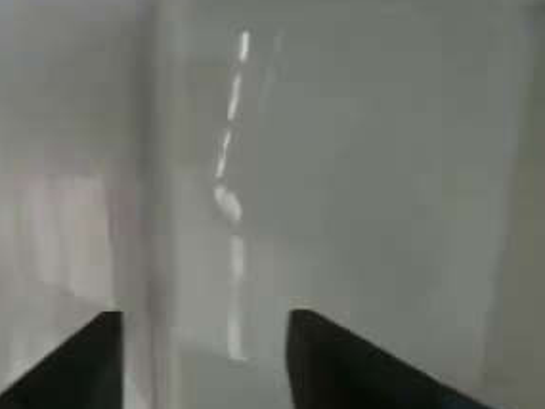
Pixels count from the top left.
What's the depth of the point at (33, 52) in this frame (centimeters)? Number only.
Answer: 17.5
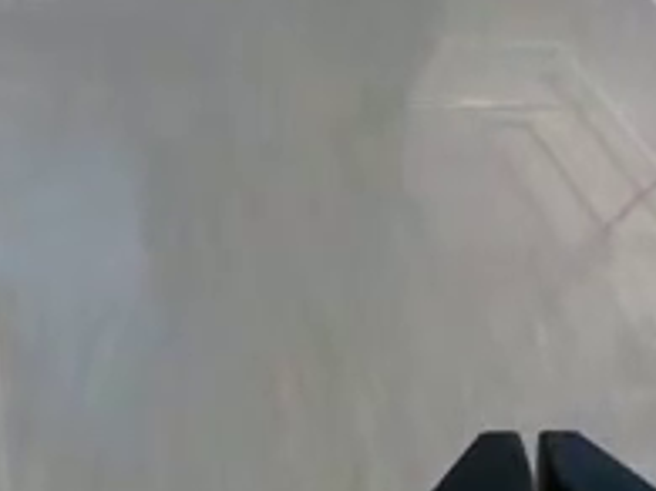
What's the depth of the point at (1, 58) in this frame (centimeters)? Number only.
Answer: 35.2
